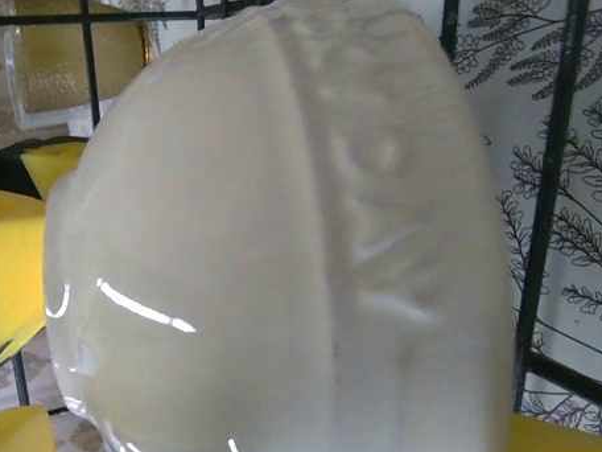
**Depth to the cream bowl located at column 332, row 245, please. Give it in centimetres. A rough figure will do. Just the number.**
6

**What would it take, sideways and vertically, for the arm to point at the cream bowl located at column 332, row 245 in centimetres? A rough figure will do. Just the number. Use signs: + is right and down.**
1, -4

